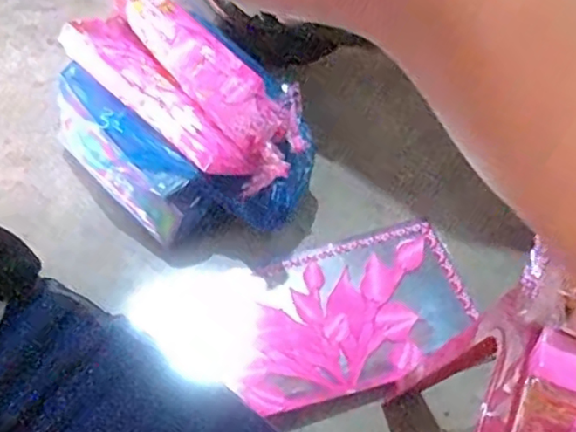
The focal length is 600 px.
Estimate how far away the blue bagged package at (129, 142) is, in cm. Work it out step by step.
Edges: (58, 77), (212, 227)
Real size ≈ 36.3 cm
Apparent size = √((212 - 58)² + (227 - 77)²) = 215 px
Distance = focal length · real size / apparent size = 600 · 36.3 / 215 = 101.3 cm
